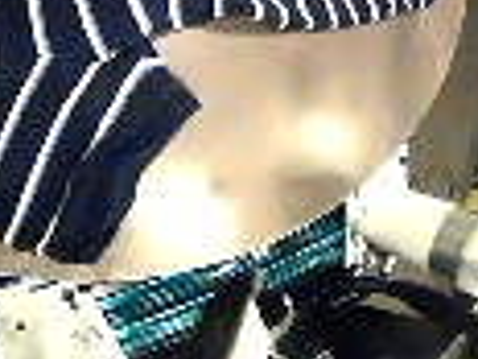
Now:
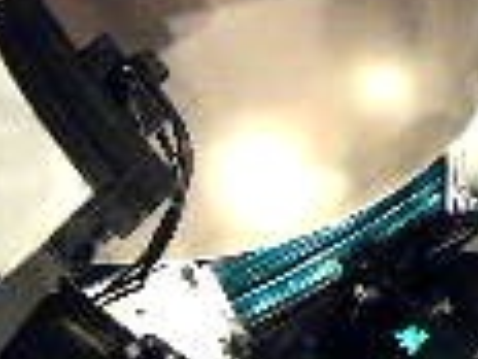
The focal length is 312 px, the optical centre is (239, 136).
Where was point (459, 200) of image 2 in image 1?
[359, 256]
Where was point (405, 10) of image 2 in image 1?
[306, 72]
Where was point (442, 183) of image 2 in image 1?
[341, 238]
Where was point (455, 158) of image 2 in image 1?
[355, 217]
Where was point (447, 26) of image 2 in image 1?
[349, 91]
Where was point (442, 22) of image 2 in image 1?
[345, 87]
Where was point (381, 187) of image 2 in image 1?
[266, 234]
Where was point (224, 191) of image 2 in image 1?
hidden
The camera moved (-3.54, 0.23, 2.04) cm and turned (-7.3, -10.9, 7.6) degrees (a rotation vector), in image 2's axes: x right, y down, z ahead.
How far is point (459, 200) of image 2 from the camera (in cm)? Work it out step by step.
Same point in image 1: (359, 256)
Lens distortion: too large to triangulate
Depth: about 39.2 cm
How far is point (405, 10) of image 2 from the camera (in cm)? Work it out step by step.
Same point in image 1: (306, 72)
Lens distortion: too large to triangulate
Depth: about 21.6 cm
